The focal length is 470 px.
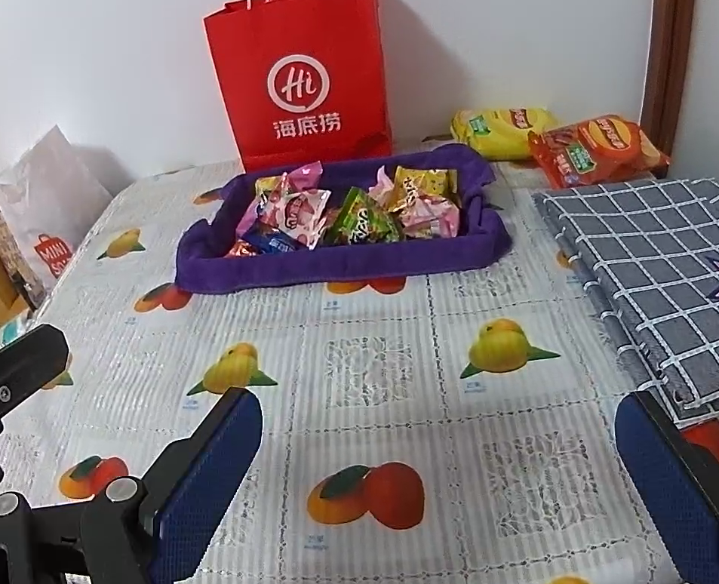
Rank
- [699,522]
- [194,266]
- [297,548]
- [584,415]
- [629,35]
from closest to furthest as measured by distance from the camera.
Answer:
1. [699,522]
2. [297,548]
3. [584,415]
4. [194,266]
5. [629,35]

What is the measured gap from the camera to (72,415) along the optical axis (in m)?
0.402

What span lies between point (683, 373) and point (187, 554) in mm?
351

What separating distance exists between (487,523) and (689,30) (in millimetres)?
763

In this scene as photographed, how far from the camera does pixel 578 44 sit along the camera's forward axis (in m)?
0.620

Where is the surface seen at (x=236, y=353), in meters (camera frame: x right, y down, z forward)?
(-0.120, 0.059, 0.438)

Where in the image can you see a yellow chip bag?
(497, 126)

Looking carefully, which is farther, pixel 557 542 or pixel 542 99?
pixel 542 99

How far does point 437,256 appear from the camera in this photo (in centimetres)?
46.8

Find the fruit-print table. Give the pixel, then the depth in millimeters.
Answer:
(398,354), 406 millimeters

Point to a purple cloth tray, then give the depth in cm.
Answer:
(354, 269), 48.2 cm

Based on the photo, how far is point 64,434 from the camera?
38.3 cm

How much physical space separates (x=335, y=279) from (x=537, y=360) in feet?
0.730

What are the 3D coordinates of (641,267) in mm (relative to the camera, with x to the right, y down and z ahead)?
(270, -22, 390)

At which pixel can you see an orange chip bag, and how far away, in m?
(596,149), 0.546 m

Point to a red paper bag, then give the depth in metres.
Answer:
(303,75), 0.571 metres

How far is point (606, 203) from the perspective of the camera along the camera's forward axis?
48.2 centimetres

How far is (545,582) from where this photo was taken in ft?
0.775

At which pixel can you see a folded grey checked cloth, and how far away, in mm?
(686, 272), 375 mm

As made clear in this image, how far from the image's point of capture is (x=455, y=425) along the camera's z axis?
1.114ft

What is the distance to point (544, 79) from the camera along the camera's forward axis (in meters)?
0.670

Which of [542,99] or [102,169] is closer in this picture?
[542,99]

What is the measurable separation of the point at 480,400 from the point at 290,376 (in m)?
0.165
